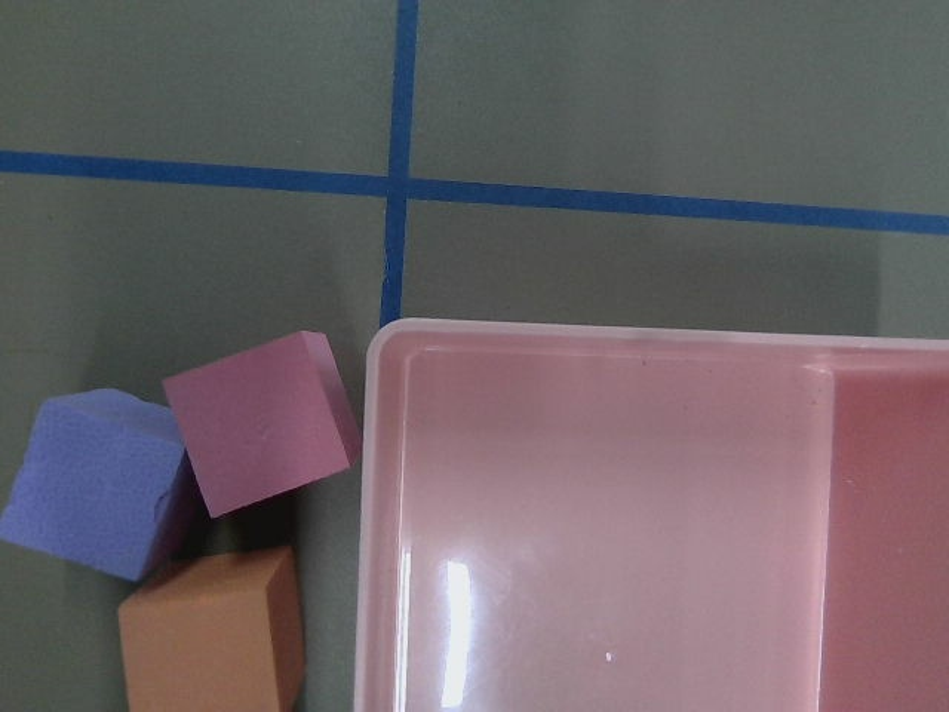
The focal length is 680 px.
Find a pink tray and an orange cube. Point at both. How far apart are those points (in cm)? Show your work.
Pink tray: pixel (650, 519), depth ≈ 35.1 cm
Orange cube: pixel (212, 631), depth ≈ 28.1 cm
Offset in the image plane ≈ 20.0 cm
Depth offset = 35.1 - 28.1 = 7.0 cm
Straight-line distance = √(offset in the image plane² + depth offset²) = √(20.0² + 7.0²) = 21.2 cm
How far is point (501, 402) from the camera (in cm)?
34.5
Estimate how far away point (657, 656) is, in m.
0.353
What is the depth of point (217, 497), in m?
0.280
